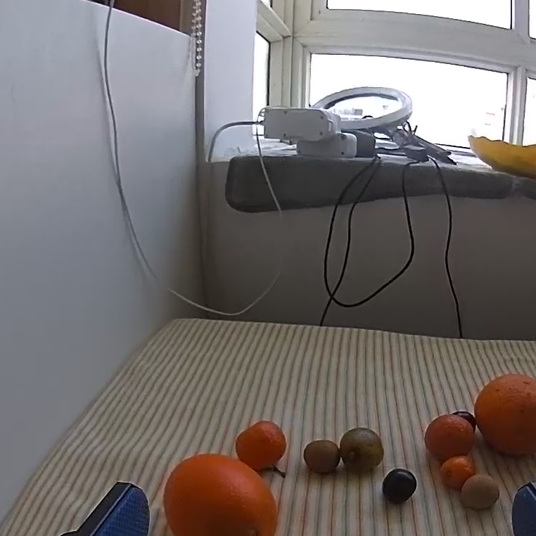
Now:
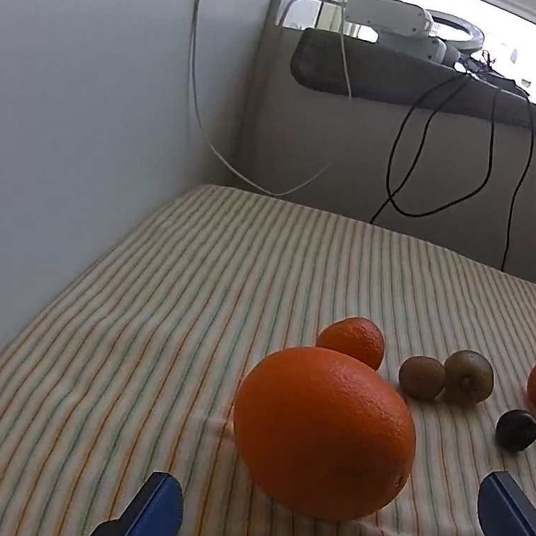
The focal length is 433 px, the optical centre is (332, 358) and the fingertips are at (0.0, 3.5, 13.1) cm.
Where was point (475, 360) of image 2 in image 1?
[360, 435]
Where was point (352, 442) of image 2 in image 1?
[216, 512]
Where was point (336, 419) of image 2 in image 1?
[205, 499]
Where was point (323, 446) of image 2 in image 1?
[200, 516]
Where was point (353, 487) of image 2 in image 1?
out of view
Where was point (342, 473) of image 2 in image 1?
[213, 534]
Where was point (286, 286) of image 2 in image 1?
[228, 400]
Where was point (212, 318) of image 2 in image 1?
[170, 437]
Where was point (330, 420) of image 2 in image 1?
[202, 501]
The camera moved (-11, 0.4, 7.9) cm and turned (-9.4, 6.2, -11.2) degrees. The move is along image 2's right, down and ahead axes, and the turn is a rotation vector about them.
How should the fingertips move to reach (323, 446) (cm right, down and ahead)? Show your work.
In image 1: (200, 516)
Lens distortion: too large to triangulate
Depth: about 15.2 cm
Right of the camera = (x - centre x) * depth / focal length = (323 - 332) * 15.2 / 433 = -0.3 cm
Down from the camera = (y - centre y) * depth / focal length = (446 - 358) * 15.2 / 433 = 3.1 cm
Offset = (right, down, depth) - fingertips = (-0.3, 3.1, 15.2) - (0.0, 3.5, 13.1) = (-0.3, -0.4, 2.1) cm
Between the fingers? no
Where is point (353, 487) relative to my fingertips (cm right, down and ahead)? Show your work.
In image 1: out of view, so can't triangulate
Depth: about 15.7 cm
Right of the camera = (x - centre x) * depth / focal length = (353 - 332) * 15.7 / 433 = 0.8 cm
Down from the camera = (y - centre y) * depth / focal length = (487 - 358) * 15.7 / 433 = 4.7 cm
Offset = (right, down, depth) - fingertips = (0.8, 4.7, 15.7) - (0.0, 3.5, 13.1) = (0.8, 1.2, 2.6) cm
Between the fingers? no
